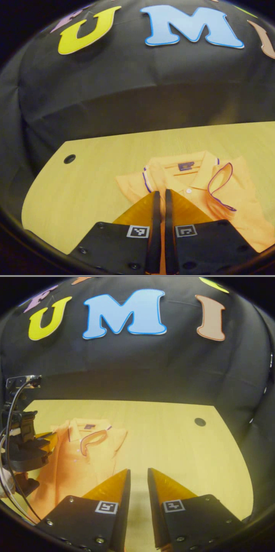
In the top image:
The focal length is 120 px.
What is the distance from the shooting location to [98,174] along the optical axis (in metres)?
0.321

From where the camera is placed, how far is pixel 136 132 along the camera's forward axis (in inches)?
19.63

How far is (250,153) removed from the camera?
0.765ft

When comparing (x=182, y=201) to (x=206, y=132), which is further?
(x=206, y=132)

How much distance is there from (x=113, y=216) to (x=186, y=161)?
22.3 cm

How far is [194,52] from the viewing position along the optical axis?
0.293 m

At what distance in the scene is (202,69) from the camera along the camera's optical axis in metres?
0.313

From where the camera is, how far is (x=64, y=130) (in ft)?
1.854

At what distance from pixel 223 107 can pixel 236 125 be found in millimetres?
110

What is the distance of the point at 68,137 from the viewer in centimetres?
58.4

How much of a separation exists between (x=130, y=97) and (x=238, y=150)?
0.414 m

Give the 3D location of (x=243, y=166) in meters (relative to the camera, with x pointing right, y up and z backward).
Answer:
(0.227, -0.074, -0.186)

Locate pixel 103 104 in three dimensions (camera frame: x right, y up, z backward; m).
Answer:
(-0.140, 0.146, -0.458)

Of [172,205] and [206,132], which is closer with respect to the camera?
[172,205]

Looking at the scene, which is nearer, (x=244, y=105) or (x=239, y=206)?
(x=239, y=206)

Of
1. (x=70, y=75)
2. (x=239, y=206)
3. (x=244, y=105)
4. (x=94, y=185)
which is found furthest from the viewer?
(x=70, y=75)

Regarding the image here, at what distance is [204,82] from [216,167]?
0.324 m

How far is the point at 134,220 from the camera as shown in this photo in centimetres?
7.6

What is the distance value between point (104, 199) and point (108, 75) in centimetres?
44.6

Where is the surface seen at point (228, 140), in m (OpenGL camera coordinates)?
(0.293, -0.009, -0.314)

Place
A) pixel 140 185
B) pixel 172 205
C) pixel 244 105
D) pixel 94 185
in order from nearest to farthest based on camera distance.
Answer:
pixel 172 205 < pixel 140 185 < pixel 94 185 < pixel 244 105

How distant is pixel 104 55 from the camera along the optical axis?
366 millimetres

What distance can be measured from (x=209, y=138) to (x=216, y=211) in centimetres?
29.0
